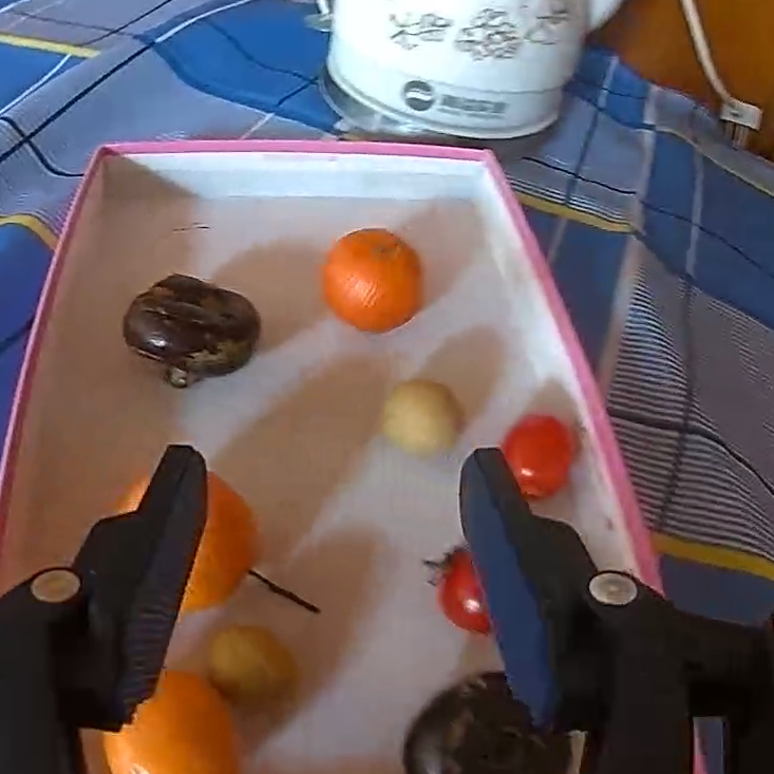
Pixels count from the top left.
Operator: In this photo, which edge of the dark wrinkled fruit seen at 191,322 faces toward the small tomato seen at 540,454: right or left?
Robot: Right
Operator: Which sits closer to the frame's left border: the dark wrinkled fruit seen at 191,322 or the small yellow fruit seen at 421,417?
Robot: The dark wrinkled fruit
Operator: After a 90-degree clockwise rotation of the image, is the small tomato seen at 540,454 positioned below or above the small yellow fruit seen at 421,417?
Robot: Below
